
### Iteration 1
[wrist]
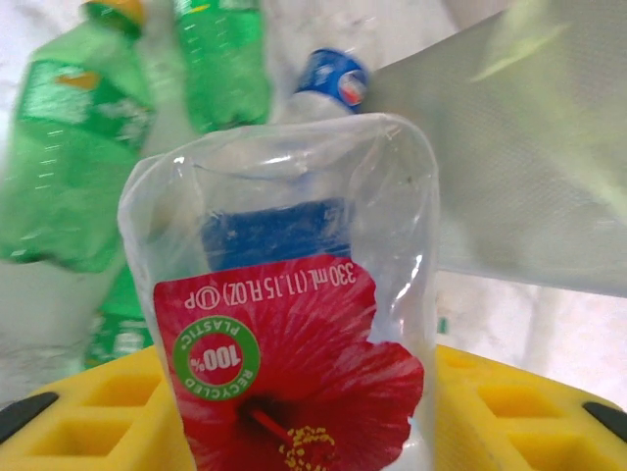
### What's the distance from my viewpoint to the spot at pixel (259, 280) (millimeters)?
63 millimeters


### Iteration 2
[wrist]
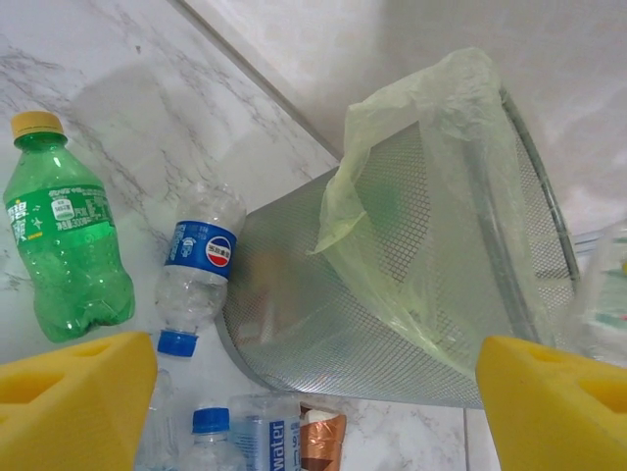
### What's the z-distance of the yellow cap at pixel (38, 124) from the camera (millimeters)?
266 millimeters

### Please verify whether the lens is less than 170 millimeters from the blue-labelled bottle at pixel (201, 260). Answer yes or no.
No

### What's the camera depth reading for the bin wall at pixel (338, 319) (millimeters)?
276 millimeters

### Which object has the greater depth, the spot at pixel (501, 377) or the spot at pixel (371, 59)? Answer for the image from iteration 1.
The spot at pixel (371, 59)

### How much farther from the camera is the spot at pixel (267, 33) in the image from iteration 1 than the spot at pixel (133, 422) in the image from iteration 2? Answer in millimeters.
242 millimeters


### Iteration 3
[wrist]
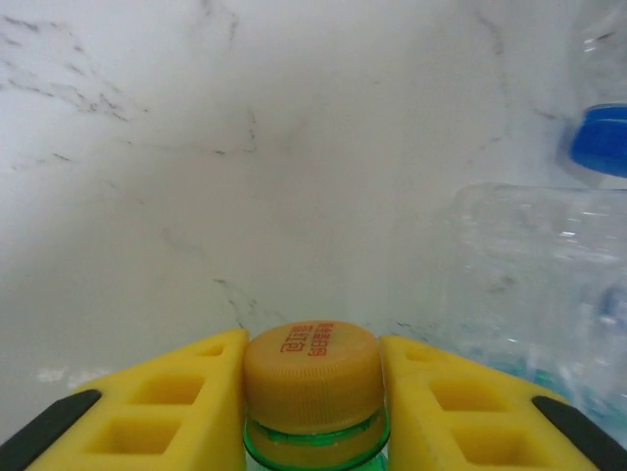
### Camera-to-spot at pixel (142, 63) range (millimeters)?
99 millimeters


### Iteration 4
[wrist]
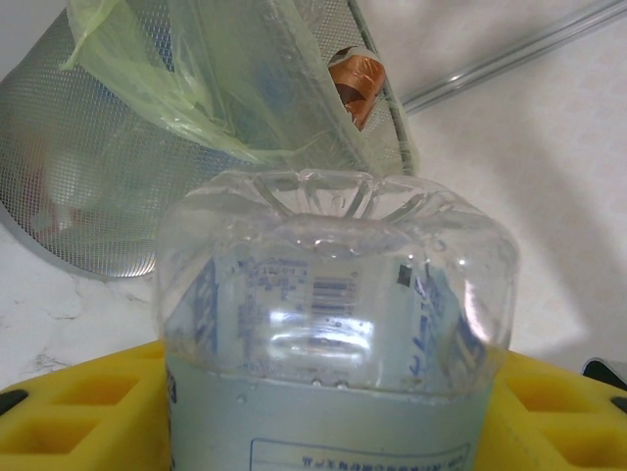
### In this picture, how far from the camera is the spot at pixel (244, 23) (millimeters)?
161 millimeters

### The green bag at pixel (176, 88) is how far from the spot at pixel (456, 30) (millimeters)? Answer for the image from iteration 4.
664 millimeters


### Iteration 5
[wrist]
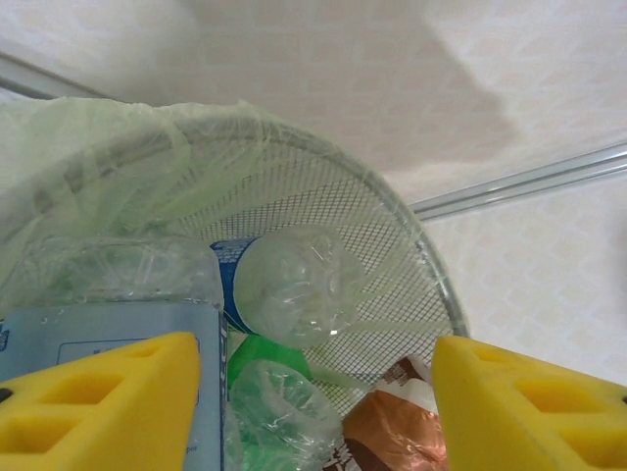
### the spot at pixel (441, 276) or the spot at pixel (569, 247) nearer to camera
The spot at pixel (441, 276)

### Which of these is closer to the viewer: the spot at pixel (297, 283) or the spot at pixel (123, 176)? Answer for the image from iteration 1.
The spot at pixel (297, 283)

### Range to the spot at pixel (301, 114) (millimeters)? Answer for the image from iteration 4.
174 millimeters

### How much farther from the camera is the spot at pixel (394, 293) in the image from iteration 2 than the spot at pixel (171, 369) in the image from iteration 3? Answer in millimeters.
158 millimeters

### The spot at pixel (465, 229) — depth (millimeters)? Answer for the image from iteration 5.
700 millimeters

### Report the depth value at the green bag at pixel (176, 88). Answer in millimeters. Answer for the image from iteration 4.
189 millimeters

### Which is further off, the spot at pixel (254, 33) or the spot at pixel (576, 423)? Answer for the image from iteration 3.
The spot at pixel (254, 33)

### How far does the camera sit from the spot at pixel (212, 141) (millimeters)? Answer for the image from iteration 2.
440 millimeters

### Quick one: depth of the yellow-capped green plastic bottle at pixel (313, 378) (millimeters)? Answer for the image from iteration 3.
74 millimeters

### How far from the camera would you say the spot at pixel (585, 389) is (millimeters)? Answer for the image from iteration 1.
680 millimeters

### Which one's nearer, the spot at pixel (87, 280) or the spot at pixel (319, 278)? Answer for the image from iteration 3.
The spot at pixel (87, 280)

